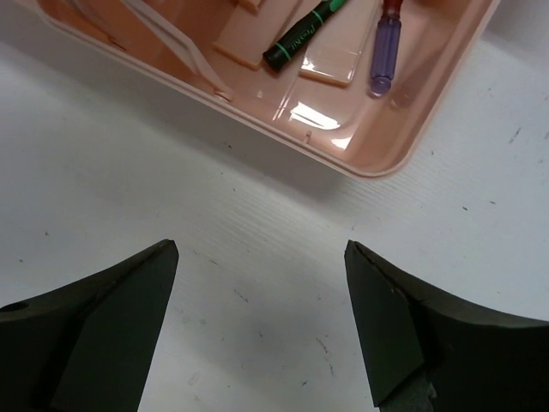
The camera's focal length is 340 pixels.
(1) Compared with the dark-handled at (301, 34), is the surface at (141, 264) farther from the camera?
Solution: no
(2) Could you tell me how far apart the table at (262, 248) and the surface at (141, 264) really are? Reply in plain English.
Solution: Around 17 centimeters.
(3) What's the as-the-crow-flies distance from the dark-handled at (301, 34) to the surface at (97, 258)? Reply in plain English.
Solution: The distance is about 25 centimeters.
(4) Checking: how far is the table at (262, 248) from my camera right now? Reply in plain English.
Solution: Approximately 28 centimeters.
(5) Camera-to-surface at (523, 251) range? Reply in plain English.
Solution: Approximately 27 centimeters.
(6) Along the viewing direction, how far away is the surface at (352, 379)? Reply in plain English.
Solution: About 28 centimeters.
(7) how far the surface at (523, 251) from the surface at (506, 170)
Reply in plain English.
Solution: Roughly 7 centimeters in a straight line.
